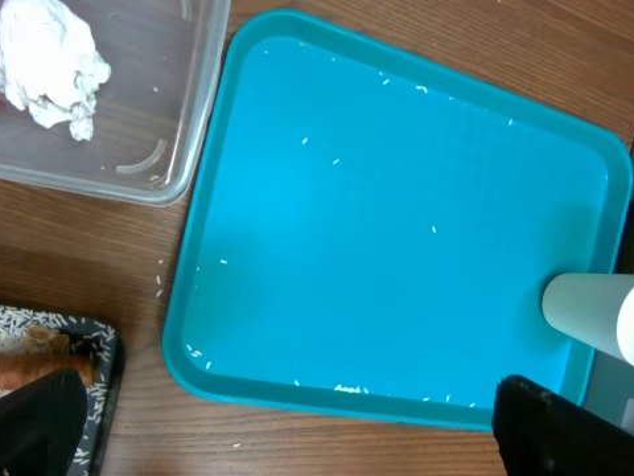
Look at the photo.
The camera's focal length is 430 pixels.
> A tight bounding box around the white tissue must grow to also include the cup. Which side edge has to be pushed outward, the left or right one?
A: right B: left
A
> From the camera's viewpoint, should the cup be moved left or right to close the sideways gap to the white tissue?
A: left B: right
A
